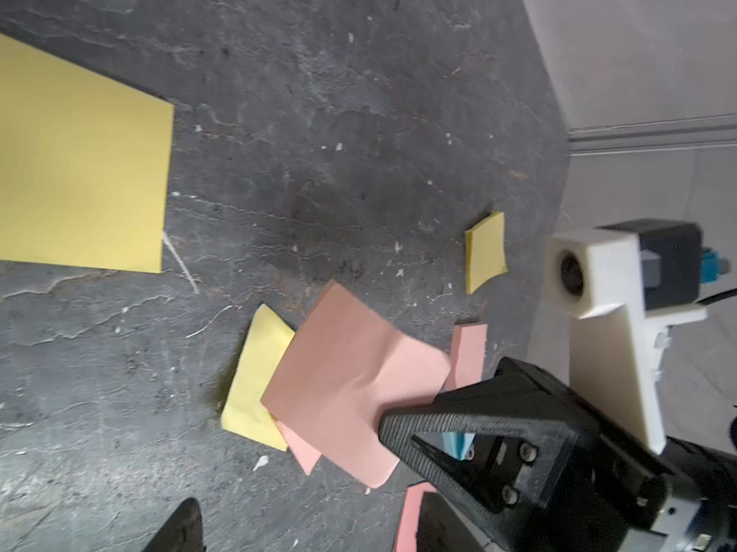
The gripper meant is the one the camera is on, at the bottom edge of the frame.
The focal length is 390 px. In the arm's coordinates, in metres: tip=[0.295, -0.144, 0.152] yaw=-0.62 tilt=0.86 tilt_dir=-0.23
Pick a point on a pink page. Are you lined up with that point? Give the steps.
Pink page: pixel (353, 370)
Going straight down, the gripper lands at: (106, 379)
Offset right in the picture ≈ 0.072 m
Offset up in the picture ≈ 0.007 m
Picture right, in the arm's axes = (cos(yaw), sin(yaw)) = (cos(-0.62), sin(-0.62)) = (0.814, -0.581)
Picture up, in the arm's axes = (-sin(yaw), cos(yaw)) = (0.581, 0.814)
Move = offset right × picture right + offset up × picture up = 0.072 × (0.814, -0.581) + 0.007 × (0.581, 0.814) = (0.063, -0.036) m
Target = tip + move = (0.295, -0.144) + (0.063, -0.036) = (0.358, -0.180) m
Distance to move = √(0.063² + (-0.036)²) = 0.073 m
Lined up (within 0.02 m)? 0.073 ≥ 0.02, so no
